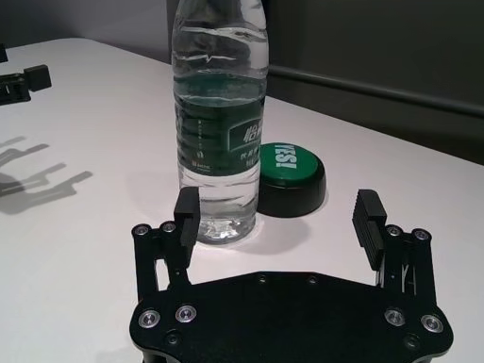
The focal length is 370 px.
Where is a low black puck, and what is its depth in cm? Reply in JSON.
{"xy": [291, 178], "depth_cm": 31.0}
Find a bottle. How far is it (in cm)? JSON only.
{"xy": [218, 111], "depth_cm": 23.7}
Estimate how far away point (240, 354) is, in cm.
9.2
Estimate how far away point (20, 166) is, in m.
0.364
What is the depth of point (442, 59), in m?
0.665
